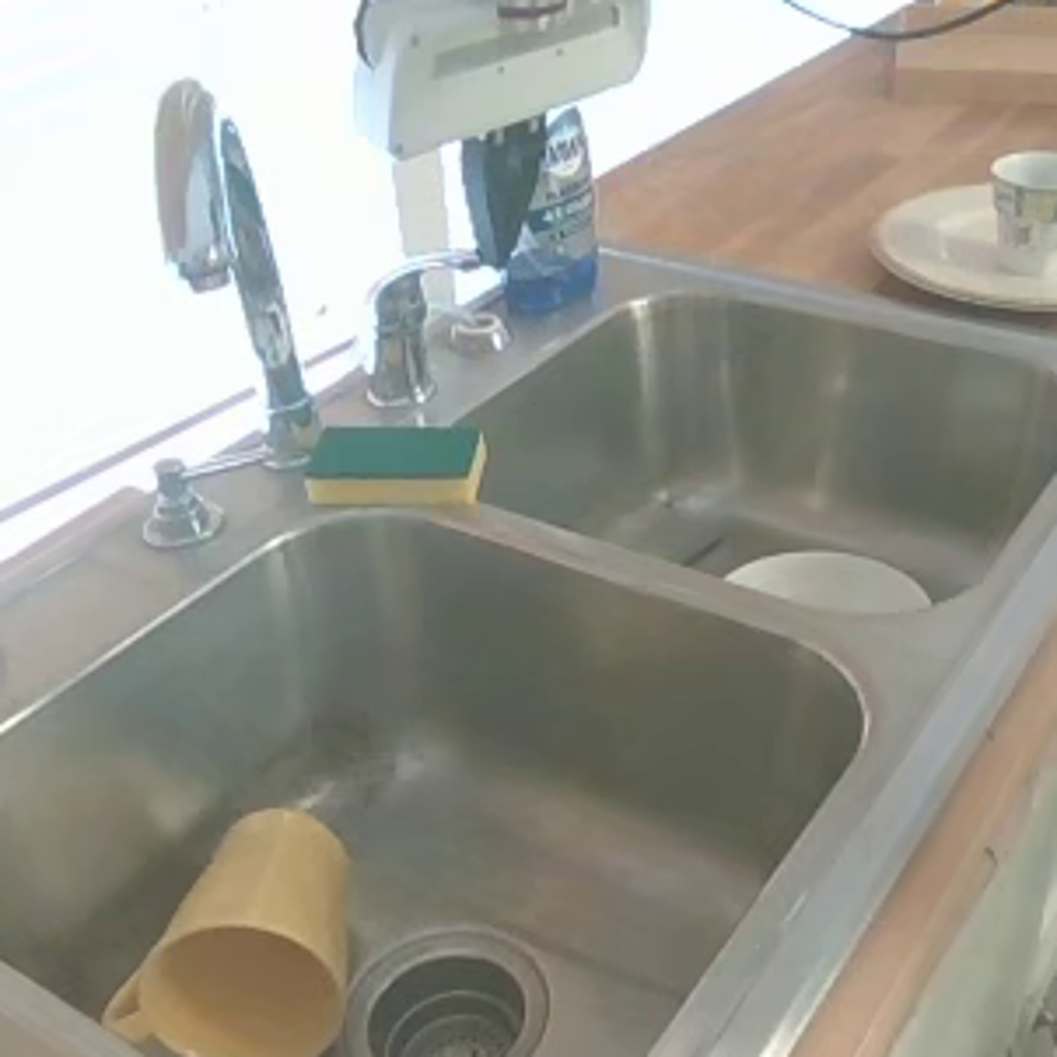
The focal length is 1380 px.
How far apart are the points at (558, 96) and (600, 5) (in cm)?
5.6
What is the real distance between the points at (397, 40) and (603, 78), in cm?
16.4
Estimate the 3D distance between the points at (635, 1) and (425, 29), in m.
0.156
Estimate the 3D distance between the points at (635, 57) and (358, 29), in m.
0.199
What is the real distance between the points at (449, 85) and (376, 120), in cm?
4.5
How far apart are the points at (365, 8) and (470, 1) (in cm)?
5.8
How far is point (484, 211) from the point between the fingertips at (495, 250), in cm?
3.5
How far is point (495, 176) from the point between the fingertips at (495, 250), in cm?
6.0
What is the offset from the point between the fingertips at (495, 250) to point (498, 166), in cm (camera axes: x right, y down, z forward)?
0.8, -3.8, -5.3
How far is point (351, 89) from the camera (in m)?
0.717
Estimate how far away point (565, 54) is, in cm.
78.3
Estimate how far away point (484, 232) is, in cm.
83.4
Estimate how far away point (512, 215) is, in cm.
82.9
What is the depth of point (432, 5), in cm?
69.6
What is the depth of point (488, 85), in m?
0.750
